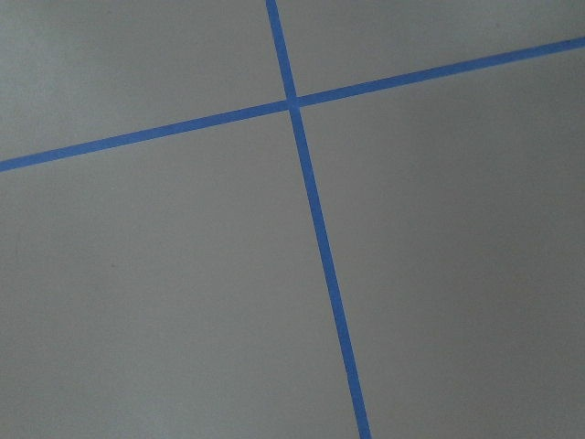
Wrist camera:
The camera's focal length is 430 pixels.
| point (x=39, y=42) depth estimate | 40.6 cm |
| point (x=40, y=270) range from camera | 39.5 cm |
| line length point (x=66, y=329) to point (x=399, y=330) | 30.6 cm |
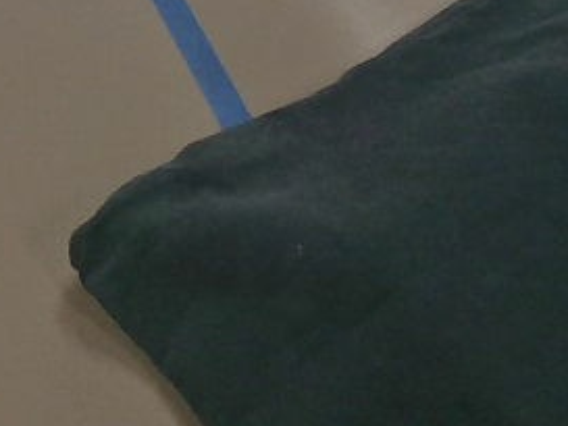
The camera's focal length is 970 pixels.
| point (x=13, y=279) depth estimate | 28.1 cm |
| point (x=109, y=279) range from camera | 26.3 cm |
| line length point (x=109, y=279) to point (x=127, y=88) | 7.4 cm |
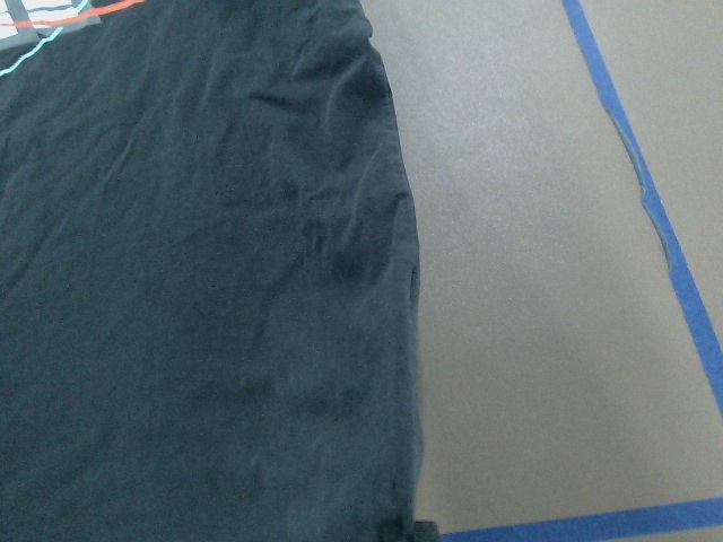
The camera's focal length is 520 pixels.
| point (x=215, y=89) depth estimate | 34.1 cm |
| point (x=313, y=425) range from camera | 24.4 cm |
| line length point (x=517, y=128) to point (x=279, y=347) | 17.9 cm |
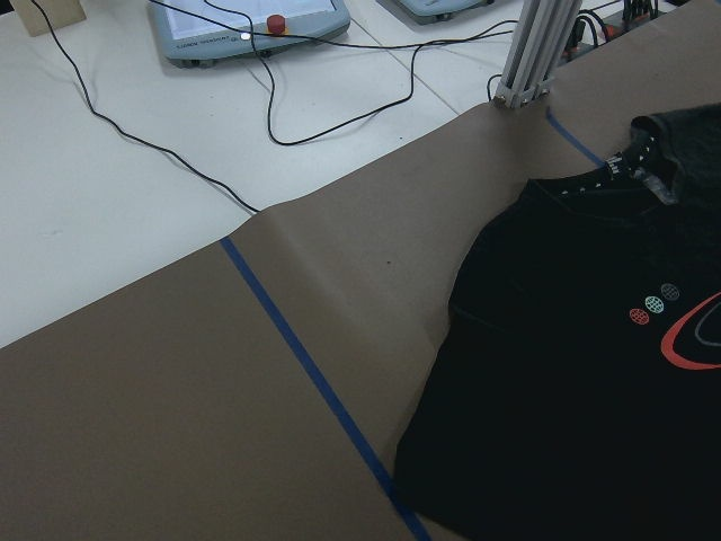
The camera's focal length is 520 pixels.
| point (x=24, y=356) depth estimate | 45.1 cm |
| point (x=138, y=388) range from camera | 44.1 cm |
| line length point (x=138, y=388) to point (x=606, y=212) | 48.1 cm |
